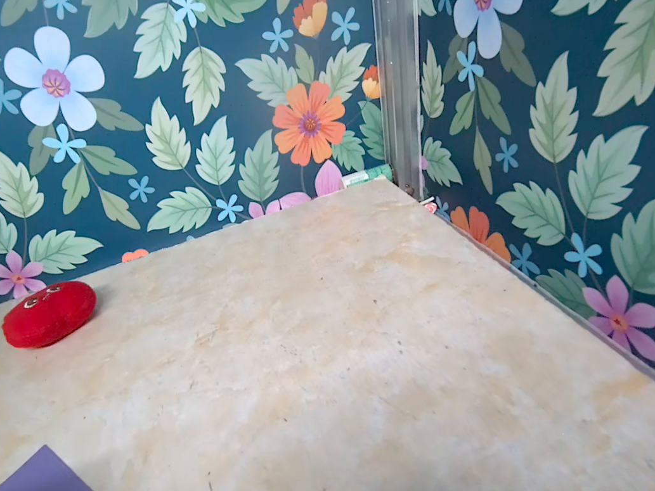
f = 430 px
Camera distance of pixel column 549, row 95, in millimetres? Format: JSON Answer: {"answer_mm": 349}
Camera distance of pixel column 168, row 410, in millimetres? Format: JSON Answer: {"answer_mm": 282}
Camera distance of pixel column 614, row 35, in millimetres? Format: JSON Answer: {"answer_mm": 296}
Camera distance of pixel column 626, row 398, in millimetres? Format: JSON Answer: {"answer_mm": 267}
Camera distance of pixel column 26, row 291, in millimetres? Format: JSON Answer: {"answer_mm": 465}
Camera distance of pixel column 106, row 85, in millimetres? Format: JSON Answer: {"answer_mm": 415}
Is it more than 200 mm from the camera to pixel column 585, row 353? Format: JSON Answer: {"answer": true}
How far is pixel column 626, row 398 to pixel column 614, row 35, in millimetres? Format: JSON Answer: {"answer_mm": 205}
